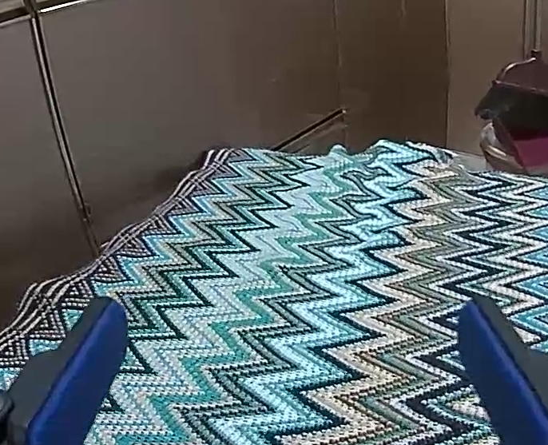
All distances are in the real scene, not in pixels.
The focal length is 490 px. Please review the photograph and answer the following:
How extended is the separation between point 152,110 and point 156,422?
0.410 m

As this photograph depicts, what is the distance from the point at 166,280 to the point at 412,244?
24.3 centimetres

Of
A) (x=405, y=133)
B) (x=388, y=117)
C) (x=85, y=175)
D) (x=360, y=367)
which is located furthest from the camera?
(x=405, y=133)

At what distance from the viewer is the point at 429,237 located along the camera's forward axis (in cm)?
47.5

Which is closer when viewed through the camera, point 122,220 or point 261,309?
point 261,309

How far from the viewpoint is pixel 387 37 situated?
1.023 metres

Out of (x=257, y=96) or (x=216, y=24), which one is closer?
(x=216, y=24)

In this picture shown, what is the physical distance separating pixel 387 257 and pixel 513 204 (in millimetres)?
169

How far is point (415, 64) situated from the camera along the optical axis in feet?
3.871

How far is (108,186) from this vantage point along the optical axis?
0.589 m

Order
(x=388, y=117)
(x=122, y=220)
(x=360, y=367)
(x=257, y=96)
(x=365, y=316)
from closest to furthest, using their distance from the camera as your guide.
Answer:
(x=360, y=367), (x=365, y=316), (x=122, y=220), (x=257, y=96), (x=388, y=117)

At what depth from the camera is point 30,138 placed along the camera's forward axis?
0.487 metres

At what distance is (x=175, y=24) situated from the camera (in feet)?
1.945

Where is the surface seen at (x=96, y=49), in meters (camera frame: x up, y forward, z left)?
(0.196, 0.517, 0.208)

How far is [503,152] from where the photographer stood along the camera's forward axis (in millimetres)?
1030

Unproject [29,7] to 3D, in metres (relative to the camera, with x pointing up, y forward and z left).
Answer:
(0.218, 0.435, 0.261)

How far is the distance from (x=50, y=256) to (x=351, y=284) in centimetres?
35.5

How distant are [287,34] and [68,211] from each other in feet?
1.497

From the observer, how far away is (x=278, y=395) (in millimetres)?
338

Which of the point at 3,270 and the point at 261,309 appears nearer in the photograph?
the point at 261,309

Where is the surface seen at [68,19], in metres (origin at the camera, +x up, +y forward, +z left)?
(0.218, 0.475, 0.231)

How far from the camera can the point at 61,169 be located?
52.8 centimetres

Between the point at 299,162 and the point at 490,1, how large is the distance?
3.083ft
